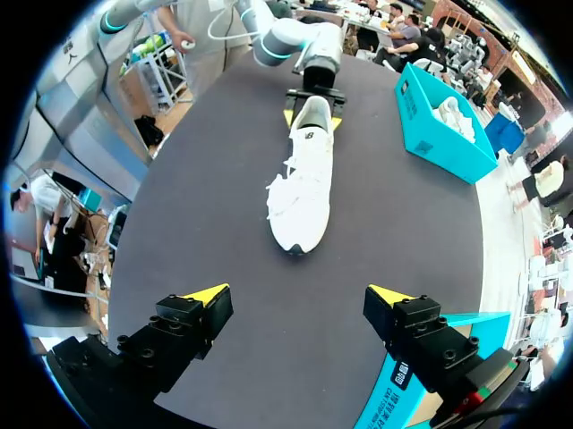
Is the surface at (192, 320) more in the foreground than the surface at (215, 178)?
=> yes
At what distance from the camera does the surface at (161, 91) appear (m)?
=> about 1.219 metres
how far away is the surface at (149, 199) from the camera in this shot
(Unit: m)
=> about 0.338 metres
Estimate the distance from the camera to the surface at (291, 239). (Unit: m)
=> about 0.279 metres
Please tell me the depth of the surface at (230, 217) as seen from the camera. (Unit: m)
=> about 0.341 metres
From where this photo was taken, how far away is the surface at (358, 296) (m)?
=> about 0.312 metres
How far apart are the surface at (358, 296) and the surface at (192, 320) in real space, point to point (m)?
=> about 0.308 metres
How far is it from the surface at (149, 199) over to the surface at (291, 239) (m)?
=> about 0.351 metres
